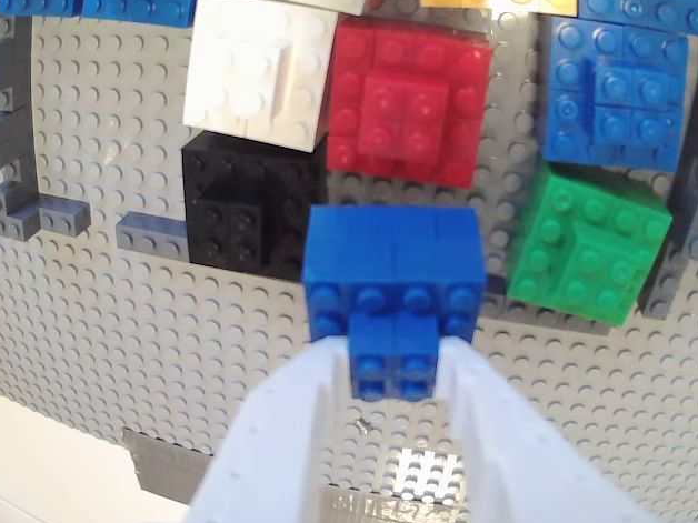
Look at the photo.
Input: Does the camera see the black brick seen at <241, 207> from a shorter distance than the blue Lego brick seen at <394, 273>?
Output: no
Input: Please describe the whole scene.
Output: A studded baseplate is seen from above, with stepped toy-brick blocks and some low strips of dark bricks on it. Two pale, out-of-focus gripper tips reach in from the bottom towards one of the blocks. The light is bright, and the plate's edge shows at the lower left.
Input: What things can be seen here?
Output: There are toy building bricks in several colours, a studded baseplate and the pale, blurry tips of a gripper.
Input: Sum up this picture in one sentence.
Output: A gripper's pale tips are at a stepped block of toy bricks above a studded plate with other coloured blocks.
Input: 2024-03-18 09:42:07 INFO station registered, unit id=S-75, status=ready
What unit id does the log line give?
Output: The unit id is S-75.
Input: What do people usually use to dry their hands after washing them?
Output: A towel
